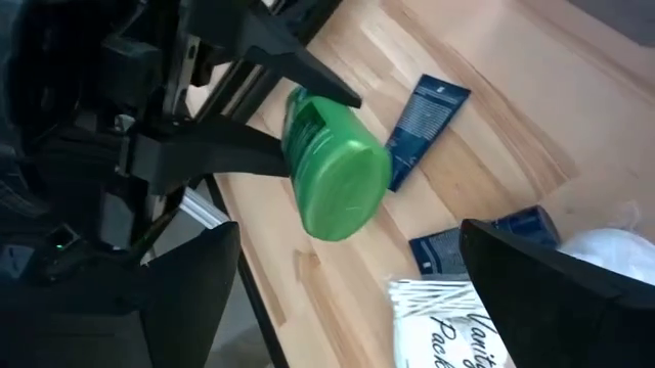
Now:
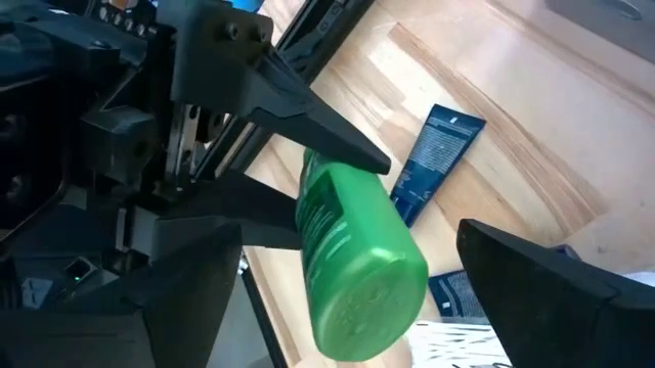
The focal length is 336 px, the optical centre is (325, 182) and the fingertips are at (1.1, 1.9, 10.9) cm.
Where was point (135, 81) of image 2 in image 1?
[144, 16]
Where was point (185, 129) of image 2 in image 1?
[183, 68]
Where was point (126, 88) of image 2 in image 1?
[137, 21]
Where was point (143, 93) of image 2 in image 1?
[151, 28]
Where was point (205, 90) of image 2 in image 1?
[210, 23]
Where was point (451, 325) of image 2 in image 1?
[430, 282]
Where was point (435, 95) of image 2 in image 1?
[424, 65]
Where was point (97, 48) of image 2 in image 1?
out of view
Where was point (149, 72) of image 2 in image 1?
[156, 9]
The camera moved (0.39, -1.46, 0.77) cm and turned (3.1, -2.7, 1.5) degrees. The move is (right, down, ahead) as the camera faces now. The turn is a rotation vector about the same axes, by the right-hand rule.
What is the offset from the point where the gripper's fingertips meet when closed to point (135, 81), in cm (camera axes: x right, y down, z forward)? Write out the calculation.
Same point in image 1: (144, 16)
Lens distortion: small
With the camera's turn undone = (144, 16) rotated by (-3.1, 2.7, -1.5) degrees = (164, 46)
Parallax in y = 46 - 81 = -35 px
Pixels from centre = 46 - 182 = -136 px
Depth = (focal length * move down - pixels from centre * move ahead) / parallax = (336 * (-1.46) - (-136) * 0.77) / (-35) = (-490.56 - (-104.72)) / (-35) = -385.84 / (-35) = 11.0 cm
Right of the camera = (x - centre x) * depth / focal length = (135 - 325) * 11.0 / 336 = -6.2 cm
Down from the camera = (y - centre y) * depth / focal length = (81 - 182) * 11.0 / 336 = -3.3 cm
From the fingertips = (right, down, depth) - fingertips = (-6.2, -3.3, 11.0) - (1.1, 1.9, 10.9) = (-7.3, -5.2, 0.1) cm
Is that point where the fingertips would close? no
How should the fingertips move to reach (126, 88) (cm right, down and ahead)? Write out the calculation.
Same point in image 1: (137, 21)
Lens distortion: small
With the camera's turn undone = (137, 21) rotated by (-3.1, 2.7, -1.5) degrees = (158, 51)
Parallax in y = 51 - 88 = -37 px
Pixels from centre = 51 - 182 = -131 px
Depth = (focal length * move down - pixels from centre * move ahead) / parallax = (336 * (-1.46) - (-131) * 0.77) / (-37) = (-490.56 - (-100.87)) / (-37) = -389.69 / (-37) = 10.5 cm
Right of the camera = (x - centre x) * depth / focal length = (126 - 325) * 10.5 / 336 = -6.2 cm
Down from the camera = (y - centre y) * depth / focal length = (88 - 182) * 10.5 / 336 = -2.9 cm
From the fingertips = (right, down, depth) - fingertips = (-6.2, -2.9, 10.5) - (1.1, 1.9, 10.9) = (-7.3, -4.8, -0.4) cm
Is that point where the fingertips would close? no
